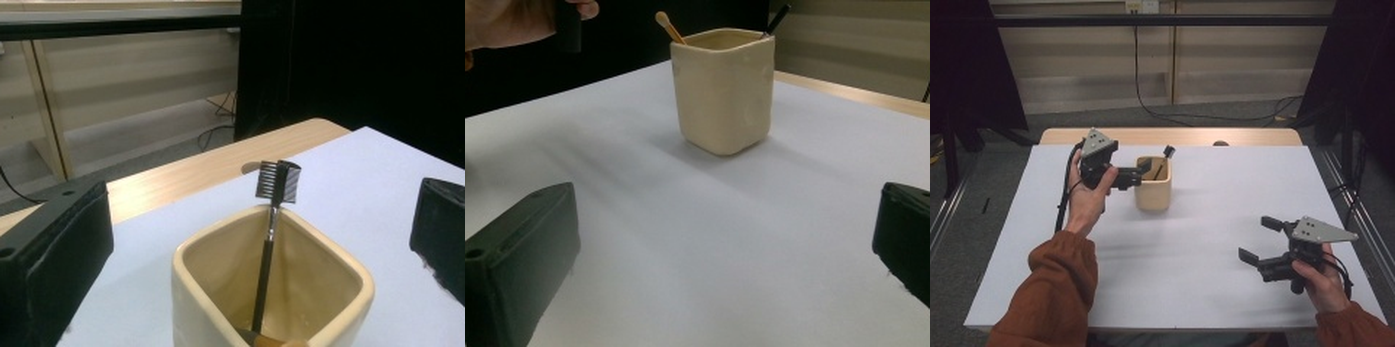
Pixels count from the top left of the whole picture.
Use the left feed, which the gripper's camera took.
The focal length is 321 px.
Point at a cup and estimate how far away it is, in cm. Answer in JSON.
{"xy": [197, 287], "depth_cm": 14.6}
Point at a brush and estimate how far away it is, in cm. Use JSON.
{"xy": [278, 182], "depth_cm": 18.8}
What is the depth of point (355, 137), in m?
0.537
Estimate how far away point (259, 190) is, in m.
0.193
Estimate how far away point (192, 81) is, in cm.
165.2
